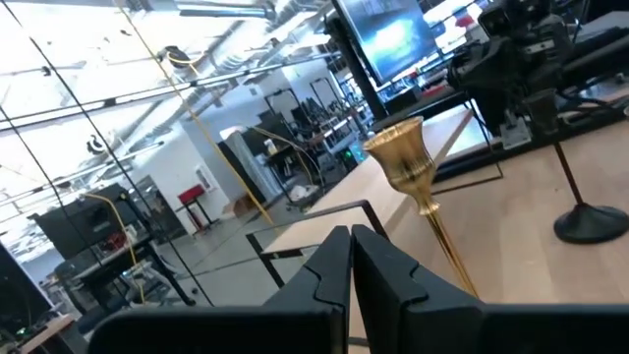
Checking alignment with the black holder located at [591, 224]: does the arm go left or right?
right
What vertical offset, in the gripper frame, lies between the slim gold holder located at [396, 147] and the gripper's approach axis? Give it in metres.
up 0.019 m
quick check: the slim gold holder located at [396, 147] left or right of the tool tip
right
The black holder located at [591, 224] — how far ahead of the fingertips along the approach axis? Give it in metres.
0.220 m
Along the gripper's pointing direction, how far is the fingertip plane from the slim gold holder located at [396, 147]? Give it in metres.
0.049 m
